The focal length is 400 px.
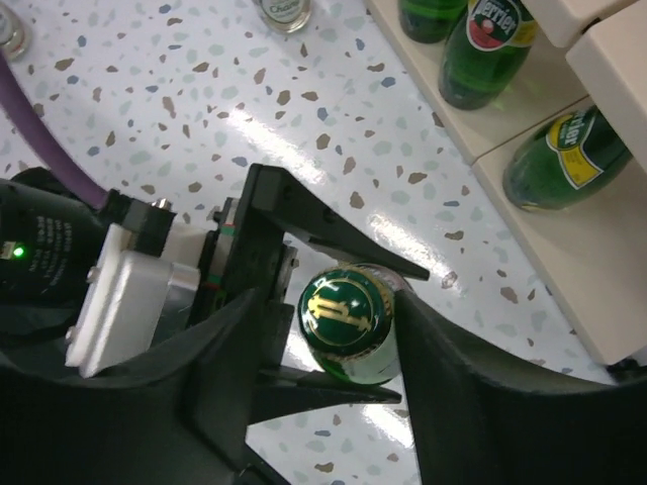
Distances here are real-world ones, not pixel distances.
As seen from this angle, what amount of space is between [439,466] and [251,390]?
0.211 ft

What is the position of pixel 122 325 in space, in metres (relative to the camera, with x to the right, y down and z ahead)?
(-0.062, 0.023, 0.117)

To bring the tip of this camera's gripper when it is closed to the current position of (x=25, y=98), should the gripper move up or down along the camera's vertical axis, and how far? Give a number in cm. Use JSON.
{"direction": "up", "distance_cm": 6.0}

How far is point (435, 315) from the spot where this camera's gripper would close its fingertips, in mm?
49

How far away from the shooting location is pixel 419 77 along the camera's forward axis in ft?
1.376

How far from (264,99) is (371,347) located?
0.379m

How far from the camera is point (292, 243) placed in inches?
16.62

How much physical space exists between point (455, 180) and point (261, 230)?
28.8cm

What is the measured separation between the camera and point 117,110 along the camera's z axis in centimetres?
48.0

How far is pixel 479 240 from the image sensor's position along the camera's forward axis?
0.414 meters

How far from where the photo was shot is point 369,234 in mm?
428

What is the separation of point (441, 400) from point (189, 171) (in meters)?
0.437

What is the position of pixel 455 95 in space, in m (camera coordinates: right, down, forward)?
(0.120, -0.148, 0.383)

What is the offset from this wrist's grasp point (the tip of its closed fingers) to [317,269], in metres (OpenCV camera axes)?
(-0.013, 0.004, 0.281)

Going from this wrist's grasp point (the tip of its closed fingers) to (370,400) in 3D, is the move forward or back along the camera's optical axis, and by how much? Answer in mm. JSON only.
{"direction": "forward", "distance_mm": 71}

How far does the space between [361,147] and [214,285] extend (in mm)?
304

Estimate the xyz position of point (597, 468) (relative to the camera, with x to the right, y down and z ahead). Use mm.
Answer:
(28, 23, 41)

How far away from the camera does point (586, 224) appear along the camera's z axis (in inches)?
14.88

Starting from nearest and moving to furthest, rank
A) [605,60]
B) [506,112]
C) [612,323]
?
1. [605,60]
2. [612,323]
3. [506,112]

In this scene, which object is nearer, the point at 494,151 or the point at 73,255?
the point at 73,255

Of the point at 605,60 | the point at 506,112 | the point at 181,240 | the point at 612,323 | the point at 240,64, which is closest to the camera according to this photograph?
the point at 181,240

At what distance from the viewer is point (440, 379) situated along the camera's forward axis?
8.6cm

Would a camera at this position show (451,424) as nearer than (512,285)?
Yes

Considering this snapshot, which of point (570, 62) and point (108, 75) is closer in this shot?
point (570, 62)

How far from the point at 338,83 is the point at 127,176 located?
0.886ft

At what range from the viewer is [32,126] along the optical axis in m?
0.112

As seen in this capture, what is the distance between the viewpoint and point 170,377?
0.068 m
